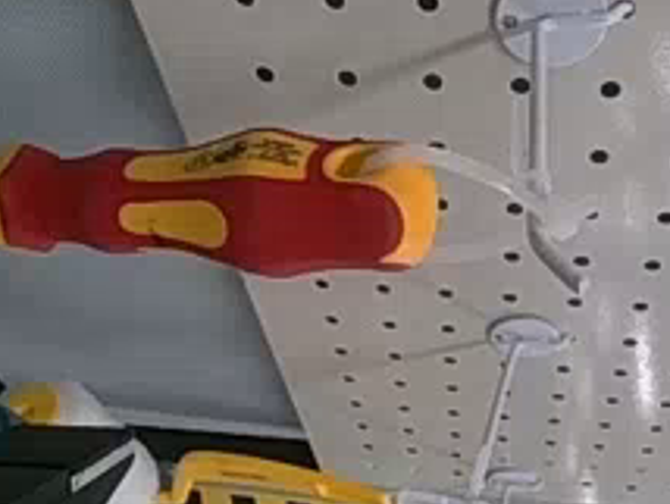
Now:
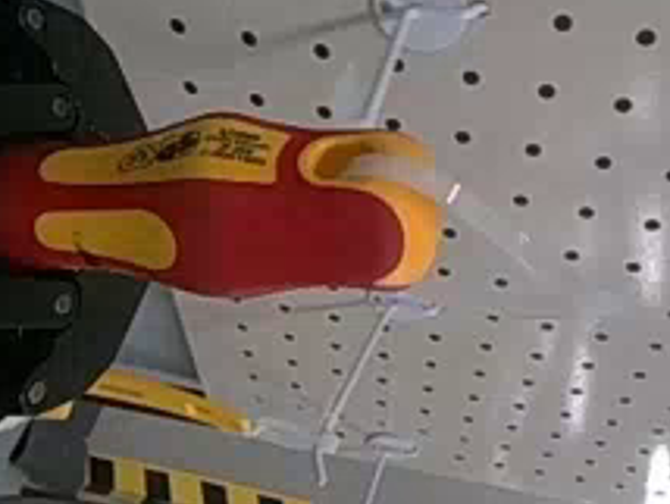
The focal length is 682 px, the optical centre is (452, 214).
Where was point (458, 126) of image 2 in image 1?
[594, 145]
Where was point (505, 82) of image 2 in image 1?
[652, 91]
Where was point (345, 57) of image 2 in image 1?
[461, 85]
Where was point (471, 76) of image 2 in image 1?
[610, 88]
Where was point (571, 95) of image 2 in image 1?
out of view
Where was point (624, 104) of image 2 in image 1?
out of view
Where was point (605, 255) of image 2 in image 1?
out of view
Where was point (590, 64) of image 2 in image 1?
out of view
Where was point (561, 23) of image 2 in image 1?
out of view
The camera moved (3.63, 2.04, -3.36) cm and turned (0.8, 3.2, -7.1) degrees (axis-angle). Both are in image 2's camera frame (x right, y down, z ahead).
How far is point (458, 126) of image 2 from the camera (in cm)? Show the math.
In image 1: (594, 145)
Lens distortion: small
Without the rotation = (594, 145) rotated by (-0.8, -3.2, 7.1) degrees = (561, 171)
Disparity in x = 561 - 458 = 103 px
Pixels from centre = 561 - 452 = 109 px
Depth = (focal length * move right - pixels from centre * move ahead) / disparity = (682 * 3.63 - 109 * (-3.36)) / 103 = (2475.66 - (-366.24)) / 103 = 2841.9 / 103 = 27.6 cm
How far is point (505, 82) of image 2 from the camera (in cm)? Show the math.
In image 1: (652, 91)
Lens distortion: small
Without the rotation = (652, 91) rotated by (-0.8, -3.2, 7.1) degrees = (624, 125)
Disparity in x = 624 - 505 = 119 px
Pixels from centre = 624 - 452 = 172 px
Depth = (focal length * move right - pixels from centre * move ahead) / disparity = (682 * 3.63 - 172 * (-3.36)) / 119 = (2475.66 - (-577.92)) / 119 = 3053.58 / 119 = 25.7 cm
